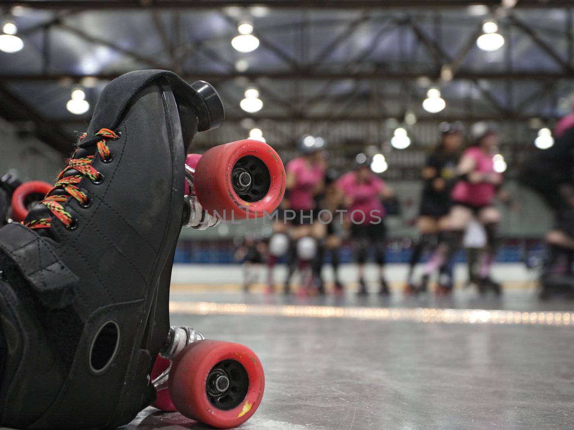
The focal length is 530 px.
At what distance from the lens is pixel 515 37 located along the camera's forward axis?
1042 cm

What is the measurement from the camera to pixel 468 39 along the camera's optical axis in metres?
10.1

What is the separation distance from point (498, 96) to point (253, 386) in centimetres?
1407

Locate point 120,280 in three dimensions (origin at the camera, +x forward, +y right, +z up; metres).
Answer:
(0.60, -0.19, -0.07)

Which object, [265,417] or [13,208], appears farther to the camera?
[13,208]

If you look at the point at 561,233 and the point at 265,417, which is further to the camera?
the point at 561,233

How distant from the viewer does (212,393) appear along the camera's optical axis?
0.68 m

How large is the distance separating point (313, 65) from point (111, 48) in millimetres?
3400

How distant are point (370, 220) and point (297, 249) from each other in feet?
2.86

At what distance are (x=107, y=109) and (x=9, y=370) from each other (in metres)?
0.32

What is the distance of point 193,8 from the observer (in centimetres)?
656

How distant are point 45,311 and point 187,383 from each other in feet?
0.62

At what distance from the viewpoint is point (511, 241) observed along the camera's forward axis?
1535 cm

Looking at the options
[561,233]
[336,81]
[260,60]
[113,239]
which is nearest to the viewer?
[113,239]

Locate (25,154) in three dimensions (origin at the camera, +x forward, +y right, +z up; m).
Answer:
(12.10, -5.94, 1.36)

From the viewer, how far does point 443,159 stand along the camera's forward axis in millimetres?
4973

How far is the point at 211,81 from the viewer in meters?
10.1

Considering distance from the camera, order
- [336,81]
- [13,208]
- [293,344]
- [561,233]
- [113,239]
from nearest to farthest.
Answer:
[113,239] < [13,208] < [293,344] < [561,233] < [336,81]

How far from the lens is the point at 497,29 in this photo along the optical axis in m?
5.78

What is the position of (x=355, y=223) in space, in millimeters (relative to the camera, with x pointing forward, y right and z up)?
(5809, 751, -92)

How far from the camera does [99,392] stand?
1.93 feet

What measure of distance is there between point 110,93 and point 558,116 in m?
14.3
